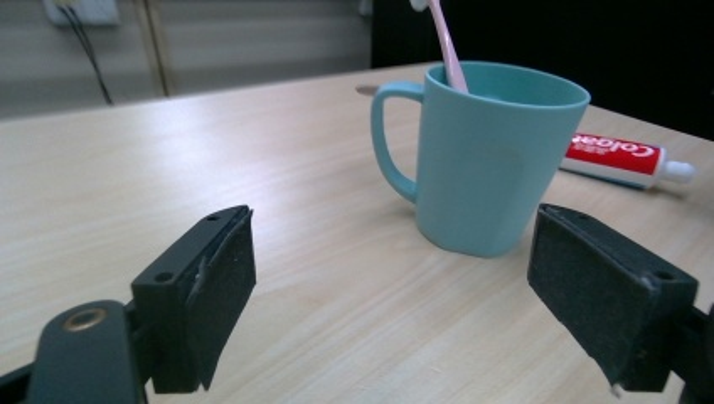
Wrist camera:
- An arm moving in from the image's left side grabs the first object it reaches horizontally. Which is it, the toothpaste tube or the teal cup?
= the teal cup
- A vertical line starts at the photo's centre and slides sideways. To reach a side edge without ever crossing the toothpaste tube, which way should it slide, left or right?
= left
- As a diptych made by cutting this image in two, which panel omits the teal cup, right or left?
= left
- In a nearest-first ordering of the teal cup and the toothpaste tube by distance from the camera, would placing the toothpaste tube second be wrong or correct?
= correct
